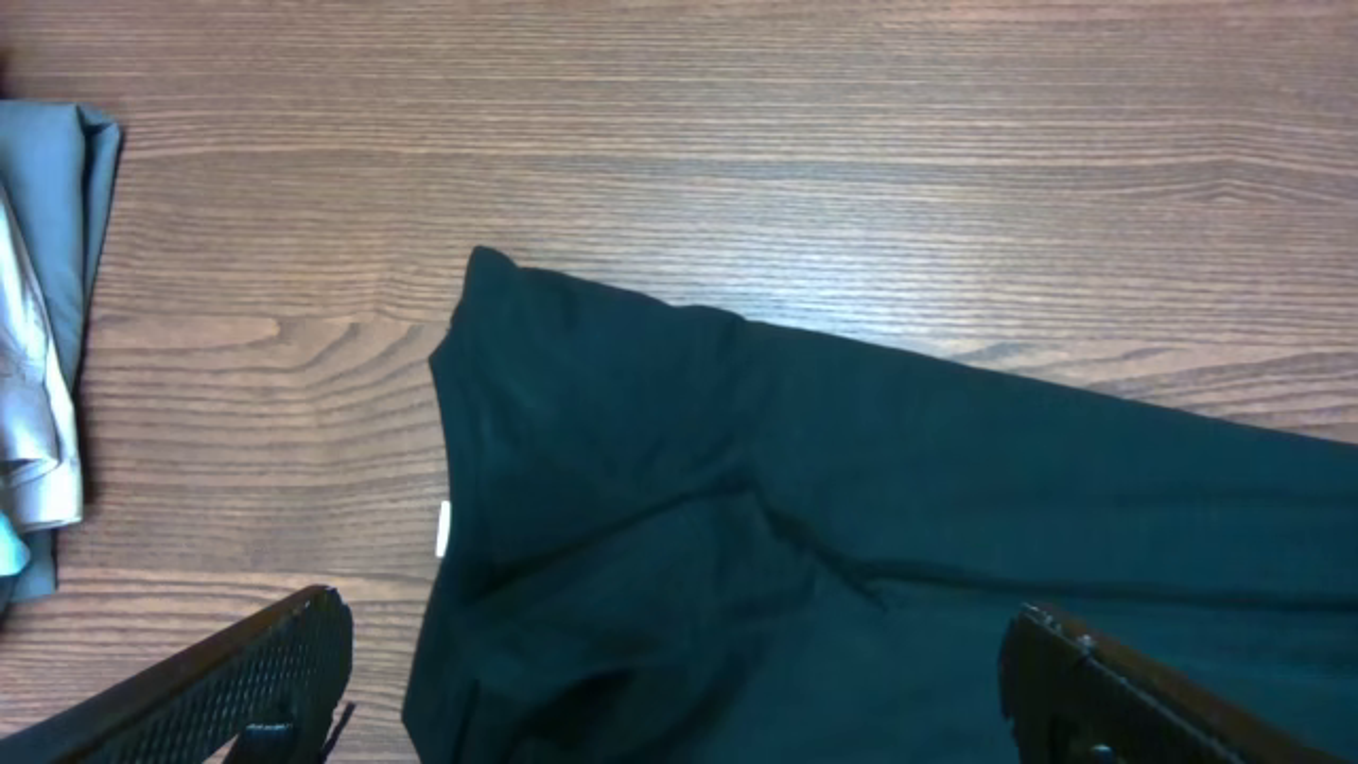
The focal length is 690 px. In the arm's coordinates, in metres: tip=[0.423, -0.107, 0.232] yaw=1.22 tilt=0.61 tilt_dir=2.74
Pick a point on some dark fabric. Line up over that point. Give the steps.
Dark fabric: pixel (771, 508)
Where the gripper would land: (659, 533)
Offset right in the image: about 0.051 m
Offset up in the image: about 0.012 m
Image right, in the arm's axes = (cos(yaw), sin(yaw)) = (cos(1.22), sin(1.22)) = (0.344, 0.939)
Image up, in the arm's axes = (-sin(yaw), cos(yaw)) = (-0.939, 0.344)
Move = offset right * image right + offset up * image up = 0.051 * (0.344, 0.939) + 0.012 * (-0.939, 0.344) = (0.006, 0.052) m
New position = tip + move = (0.423, -0.107) + (0.006, 0.052) = (0.429, -0.055) m
Length of the move = sqrt(0.006^2 + 0.052^2) = 0.052 m
Already lined up (within 0.02 m)? 0.052 >= 0.02, so no
